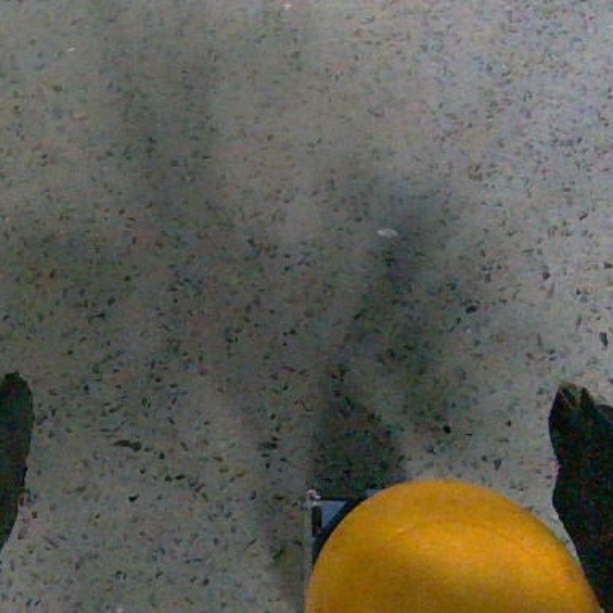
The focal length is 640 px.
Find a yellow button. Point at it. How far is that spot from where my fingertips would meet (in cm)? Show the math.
Where the fingertips would meet: pixel (284, 400), depth ≈ 10.2 cm
Yellow button: pixel (452, 565), depth ≈ 7.2 cm
Forward = object depth - fingertip depth = 7.2 - 10.2 = -3.0 cm
Right of the fingertips ≈ 1.6 cm
Down from the fingertips ≈ 1.3 cm
Total distance = sqrt(forward^2 + right^2 + down^2) = sqrt((-3.0)^2 + 1.6^2 + 1.3^2) = 3.6 cm
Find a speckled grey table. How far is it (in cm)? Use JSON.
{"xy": [199, 112], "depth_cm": 19.9}
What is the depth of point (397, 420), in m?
0.151
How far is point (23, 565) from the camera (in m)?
0.141
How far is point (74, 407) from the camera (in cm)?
15.7
